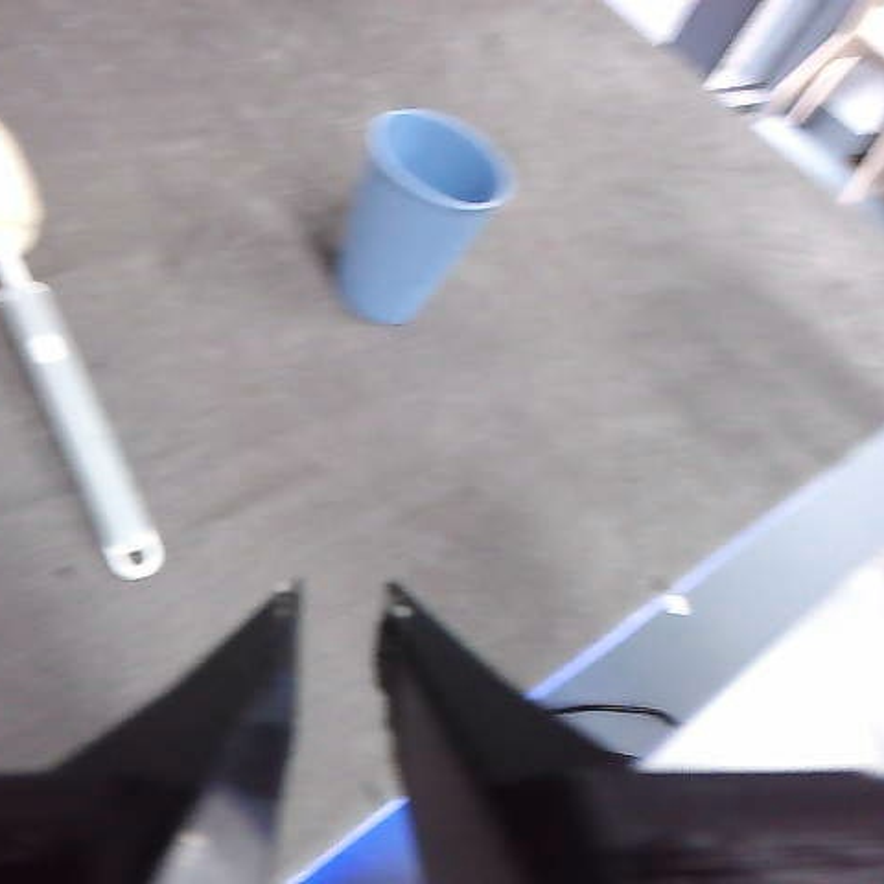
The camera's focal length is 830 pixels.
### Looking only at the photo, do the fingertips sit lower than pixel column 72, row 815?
No.

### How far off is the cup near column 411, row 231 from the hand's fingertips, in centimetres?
35.5 cm.

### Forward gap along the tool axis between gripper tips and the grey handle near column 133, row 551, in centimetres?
21.5 cm.

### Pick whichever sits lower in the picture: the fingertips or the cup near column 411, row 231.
The fingertips.

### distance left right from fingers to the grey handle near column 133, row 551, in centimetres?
Left by 9.2 cm.

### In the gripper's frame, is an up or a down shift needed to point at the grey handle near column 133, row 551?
Down.

